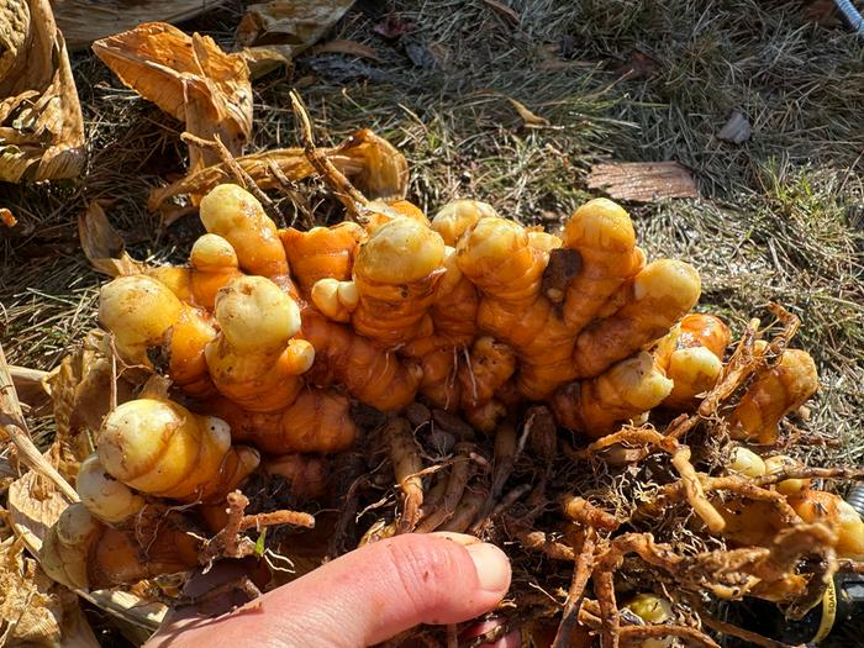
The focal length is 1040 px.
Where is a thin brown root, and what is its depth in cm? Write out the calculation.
Position in the image: (405, 470)
Edges: (399, 417), (412, 530)
Size in the image = √((412 − 399)² + (530 − 417)²) = 114 px
Real size ≈ 3.0 cm
Distance from the camera = focal length × real size ÷ size in the image = 1040 × 3.0 ÷ 114 = 27.4 cm
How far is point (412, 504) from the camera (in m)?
0.266
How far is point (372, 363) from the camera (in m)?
0.275
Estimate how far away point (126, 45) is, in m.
0.372
